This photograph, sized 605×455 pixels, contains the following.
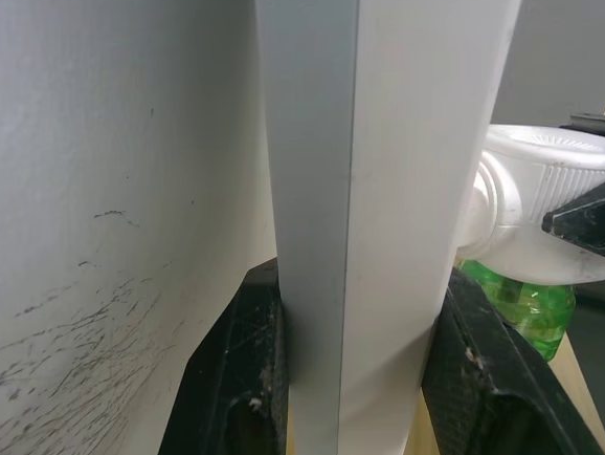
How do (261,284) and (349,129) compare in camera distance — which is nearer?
(349,129)

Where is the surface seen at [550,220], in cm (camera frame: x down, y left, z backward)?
(-0.2, -6.7, -10.8)

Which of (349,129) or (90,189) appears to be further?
(90,189)

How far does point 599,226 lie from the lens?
0.349 ft

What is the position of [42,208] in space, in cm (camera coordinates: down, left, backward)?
(-0.3, 4.6, -7.3)

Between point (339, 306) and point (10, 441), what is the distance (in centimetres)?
6.8

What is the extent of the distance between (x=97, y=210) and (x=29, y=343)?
2.9cm

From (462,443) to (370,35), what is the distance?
2.44 inches

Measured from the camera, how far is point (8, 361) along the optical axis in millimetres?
74

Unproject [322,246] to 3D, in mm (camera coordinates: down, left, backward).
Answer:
(3, -3, -62)

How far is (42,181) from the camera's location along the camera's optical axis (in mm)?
72

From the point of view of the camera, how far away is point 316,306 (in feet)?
0.223

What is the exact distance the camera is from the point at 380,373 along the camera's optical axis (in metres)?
0.076

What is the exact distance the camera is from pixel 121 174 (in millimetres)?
93

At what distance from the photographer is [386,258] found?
0.202 ft

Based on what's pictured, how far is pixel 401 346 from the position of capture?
0.237 feet

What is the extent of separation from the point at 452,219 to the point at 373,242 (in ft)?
0.041

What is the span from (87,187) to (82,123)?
1.3 cm

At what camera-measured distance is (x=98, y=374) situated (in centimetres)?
10.0

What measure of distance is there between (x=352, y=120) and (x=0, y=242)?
59 mm

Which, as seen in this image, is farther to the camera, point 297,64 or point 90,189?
point 90,189
